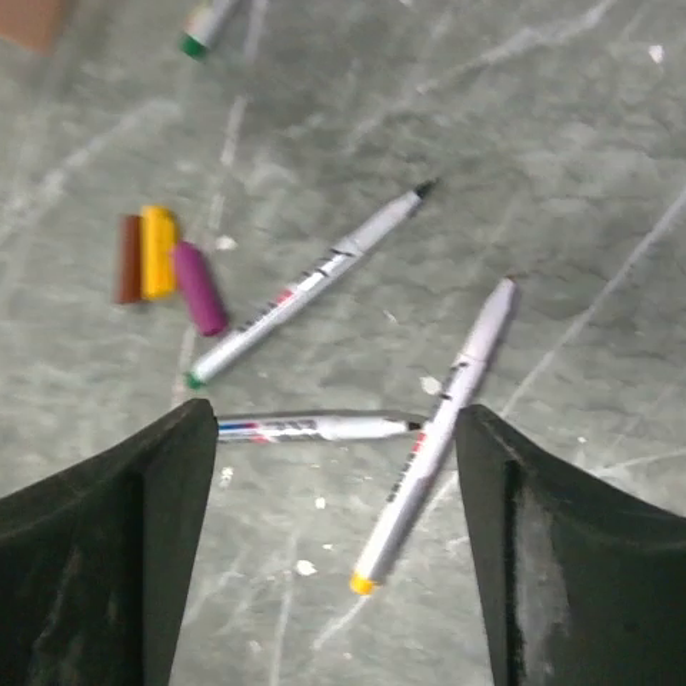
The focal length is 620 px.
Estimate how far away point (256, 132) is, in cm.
26.5
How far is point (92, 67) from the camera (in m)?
0.312
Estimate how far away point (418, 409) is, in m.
0.232
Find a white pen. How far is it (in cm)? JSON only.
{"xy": [409, 493], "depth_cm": 22.7}
